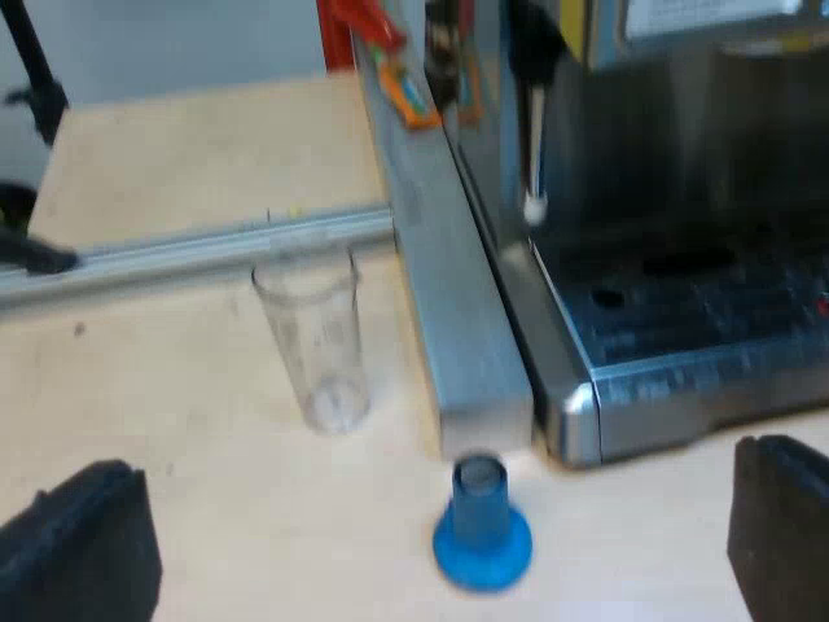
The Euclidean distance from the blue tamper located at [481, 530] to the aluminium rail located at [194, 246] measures 305 millimetres.
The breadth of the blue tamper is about 45 millimetres.
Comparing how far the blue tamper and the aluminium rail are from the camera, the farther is the aluminium rail.
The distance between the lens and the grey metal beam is 490 millimetres.
